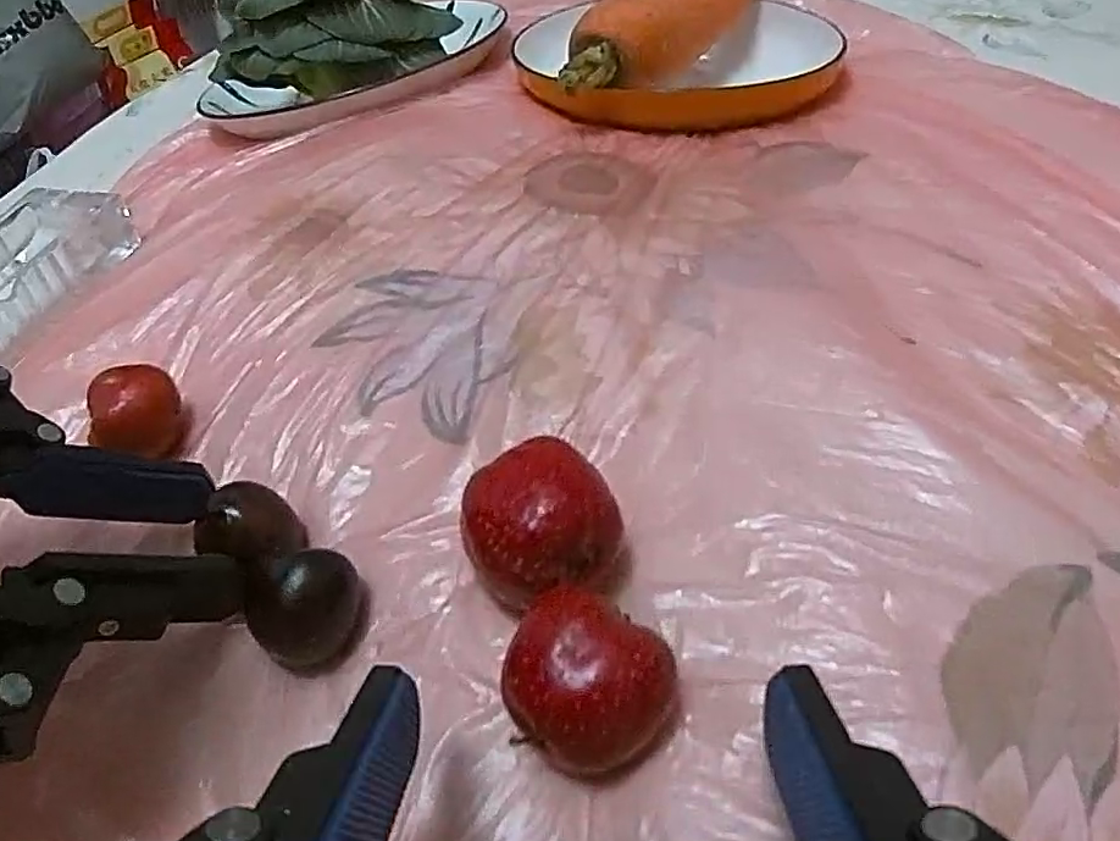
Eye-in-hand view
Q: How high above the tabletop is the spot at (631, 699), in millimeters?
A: 16
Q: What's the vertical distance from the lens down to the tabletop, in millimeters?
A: 139
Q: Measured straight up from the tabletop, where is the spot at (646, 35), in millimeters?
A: 29
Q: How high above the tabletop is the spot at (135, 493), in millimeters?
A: 20
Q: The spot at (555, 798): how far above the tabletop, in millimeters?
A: 0
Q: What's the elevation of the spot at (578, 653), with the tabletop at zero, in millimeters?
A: 20
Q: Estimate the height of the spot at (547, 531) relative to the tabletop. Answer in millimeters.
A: 19
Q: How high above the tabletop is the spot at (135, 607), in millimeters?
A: 24
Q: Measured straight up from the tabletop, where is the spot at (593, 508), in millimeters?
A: 20
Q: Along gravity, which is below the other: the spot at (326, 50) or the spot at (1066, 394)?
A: spot at (1066, 394)
